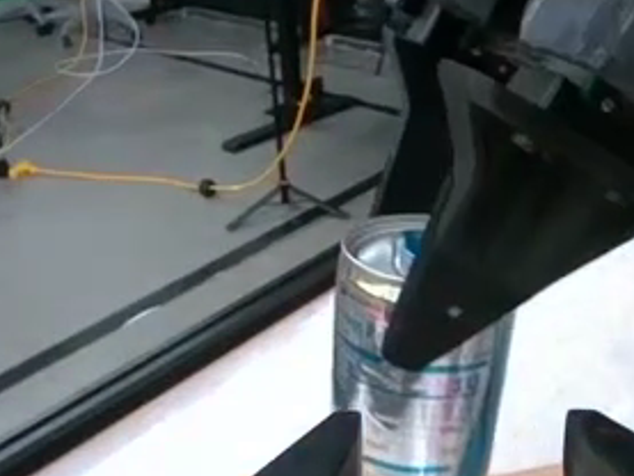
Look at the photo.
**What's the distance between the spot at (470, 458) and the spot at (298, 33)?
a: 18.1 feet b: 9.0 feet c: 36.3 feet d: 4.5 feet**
b: 9.0 feet

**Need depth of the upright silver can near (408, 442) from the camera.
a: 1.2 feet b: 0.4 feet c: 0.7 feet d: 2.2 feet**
c: 0.7 feet

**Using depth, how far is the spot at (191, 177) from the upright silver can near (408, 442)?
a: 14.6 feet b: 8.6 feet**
b: 8.6 feet

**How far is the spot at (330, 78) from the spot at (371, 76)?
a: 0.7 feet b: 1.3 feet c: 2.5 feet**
a: 0.7 feet

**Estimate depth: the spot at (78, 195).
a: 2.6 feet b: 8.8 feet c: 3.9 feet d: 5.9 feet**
b: 8.8 feet

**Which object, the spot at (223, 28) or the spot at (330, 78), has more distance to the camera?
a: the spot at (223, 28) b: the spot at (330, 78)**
a: the spot at (223, 28)

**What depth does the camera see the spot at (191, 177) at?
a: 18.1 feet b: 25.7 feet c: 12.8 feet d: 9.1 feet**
d: 9.1 feet

